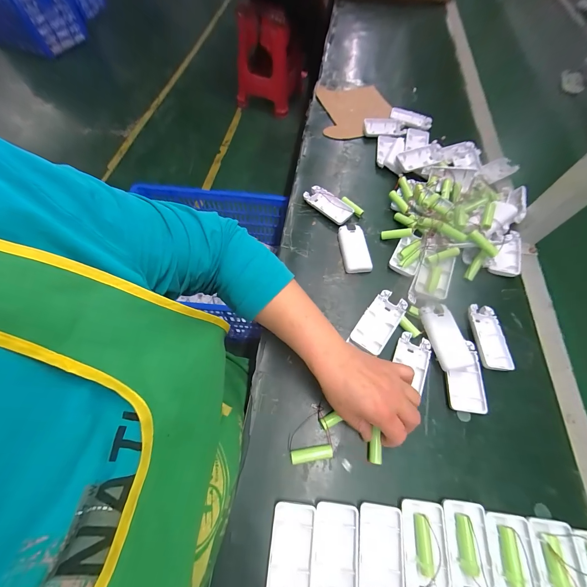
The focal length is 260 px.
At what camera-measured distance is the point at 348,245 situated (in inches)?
17.63

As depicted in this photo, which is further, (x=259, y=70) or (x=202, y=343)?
(x=259, y=70)

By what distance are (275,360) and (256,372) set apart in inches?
1.20

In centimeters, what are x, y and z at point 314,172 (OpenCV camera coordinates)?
(4.2, -24.7, 54.0)

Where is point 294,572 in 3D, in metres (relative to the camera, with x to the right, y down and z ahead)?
(0.001, 0.291, 0.276)

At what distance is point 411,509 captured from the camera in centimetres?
29.0

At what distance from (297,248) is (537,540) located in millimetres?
458

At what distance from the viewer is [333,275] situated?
43.3 cm

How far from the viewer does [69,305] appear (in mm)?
172

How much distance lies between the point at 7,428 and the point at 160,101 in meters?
2.332

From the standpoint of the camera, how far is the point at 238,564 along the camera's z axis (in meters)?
0.277

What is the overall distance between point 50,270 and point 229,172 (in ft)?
6.767

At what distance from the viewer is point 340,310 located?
16.00 inches

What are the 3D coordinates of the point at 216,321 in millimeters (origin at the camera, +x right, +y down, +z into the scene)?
(-76, 27, 262)

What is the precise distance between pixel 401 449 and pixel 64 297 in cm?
37.8

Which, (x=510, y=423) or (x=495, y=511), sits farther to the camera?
(x=510, y=423)

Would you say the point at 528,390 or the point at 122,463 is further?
the point at 528,390

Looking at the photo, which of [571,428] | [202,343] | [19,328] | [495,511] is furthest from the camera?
[571,428]

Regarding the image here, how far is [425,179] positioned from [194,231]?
446mm

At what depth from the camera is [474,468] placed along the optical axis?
1.053 feet

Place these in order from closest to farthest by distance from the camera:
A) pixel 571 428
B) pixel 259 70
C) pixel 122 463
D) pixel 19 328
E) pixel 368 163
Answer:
1. pixel 19 328
2. pixel 122 463
3. pixel 571 428
4. pixel 368 163
5. pixel 259 70

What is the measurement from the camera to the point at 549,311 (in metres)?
0.405

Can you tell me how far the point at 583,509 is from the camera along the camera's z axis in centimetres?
29.7
